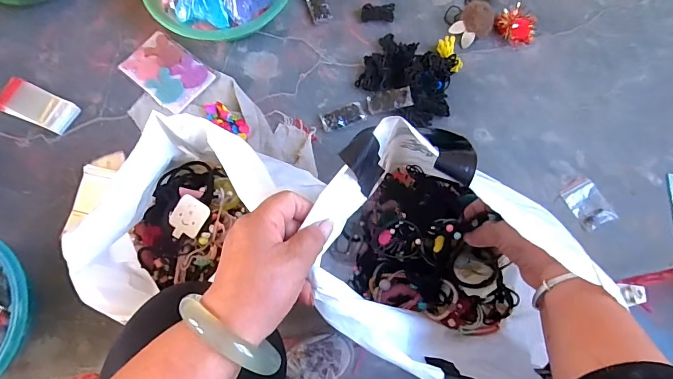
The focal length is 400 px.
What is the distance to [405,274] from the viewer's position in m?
0.474

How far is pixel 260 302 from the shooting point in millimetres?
242

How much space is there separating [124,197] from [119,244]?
0.072 meters

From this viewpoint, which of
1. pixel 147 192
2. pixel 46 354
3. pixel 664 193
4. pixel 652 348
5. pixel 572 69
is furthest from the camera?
pixel 572 69

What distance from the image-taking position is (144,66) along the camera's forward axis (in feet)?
2.153

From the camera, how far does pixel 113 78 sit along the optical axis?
2.134 ft

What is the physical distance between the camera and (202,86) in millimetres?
645

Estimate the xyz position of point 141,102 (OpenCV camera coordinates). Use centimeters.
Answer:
(-30.8, -13.8, 63.6)

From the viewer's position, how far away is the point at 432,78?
0.621 m

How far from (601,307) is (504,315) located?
0.614ft

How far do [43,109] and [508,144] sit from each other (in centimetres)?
73.0

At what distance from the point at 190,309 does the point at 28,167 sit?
53.3 cm

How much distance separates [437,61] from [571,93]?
23.4cm

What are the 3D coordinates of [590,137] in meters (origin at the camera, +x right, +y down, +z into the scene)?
(0.403, -0.082, 0.634)

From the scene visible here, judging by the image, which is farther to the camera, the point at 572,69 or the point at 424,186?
the point at 572,69

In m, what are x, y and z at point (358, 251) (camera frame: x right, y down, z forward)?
(0.030, 0.086, 0.558)

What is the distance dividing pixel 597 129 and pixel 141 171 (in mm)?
672

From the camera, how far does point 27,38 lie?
2.258 feet

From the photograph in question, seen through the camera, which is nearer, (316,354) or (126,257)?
(126,257)

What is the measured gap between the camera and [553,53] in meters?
0.668

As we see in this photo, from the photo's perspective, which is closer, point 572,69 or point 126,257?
point 126,257

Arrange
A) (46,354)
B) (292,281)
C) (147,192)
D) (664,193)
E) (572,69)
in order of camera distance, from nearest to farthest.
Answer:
(292,281) → (147,192) → (46,354) → (664,193) → (572,69)

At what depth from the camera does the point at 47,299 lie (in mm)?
563
